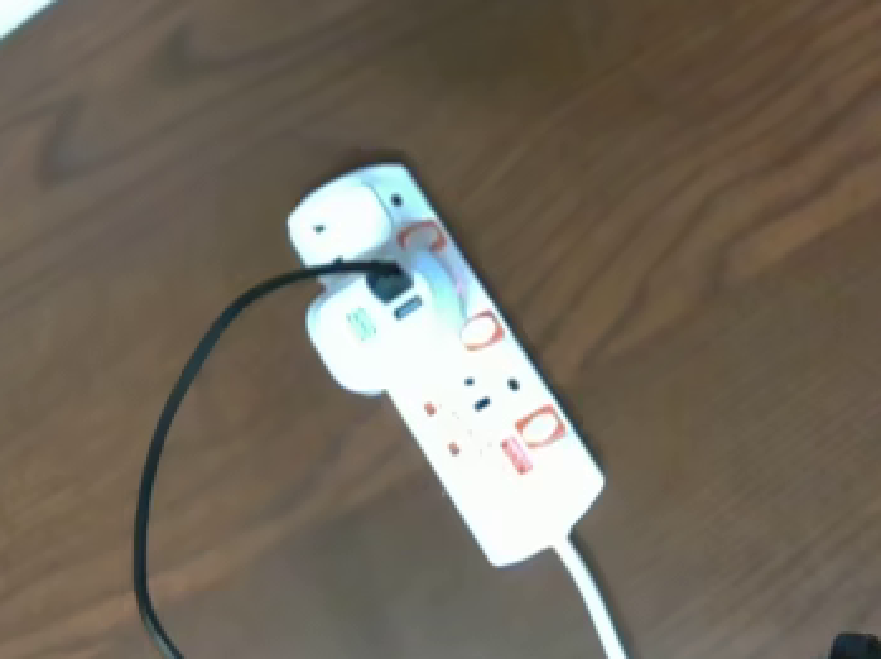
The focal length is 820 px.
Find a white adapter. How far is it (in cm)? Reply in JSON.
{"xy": [412, 337], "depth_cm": 36.8}
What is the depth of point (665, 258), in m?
0.41
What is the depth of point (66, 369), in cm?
46.2
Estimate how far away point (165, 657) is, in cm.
43.2
